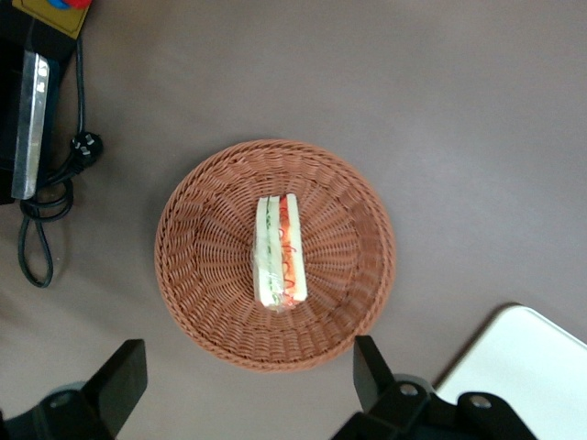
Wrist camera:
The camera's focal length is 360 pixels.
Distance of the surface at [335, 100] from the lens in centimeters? 44.7
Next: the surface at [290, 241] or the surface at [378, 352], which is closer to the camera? surface at [378, 352]
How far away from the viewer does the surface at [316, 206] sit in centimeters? 45.8
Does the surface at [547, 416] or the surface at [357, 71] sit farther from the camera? surface at [547, 416]
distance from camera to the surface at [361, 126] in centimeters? 45.2
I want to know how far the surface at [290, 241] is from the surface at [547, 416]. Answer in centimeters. 47.0
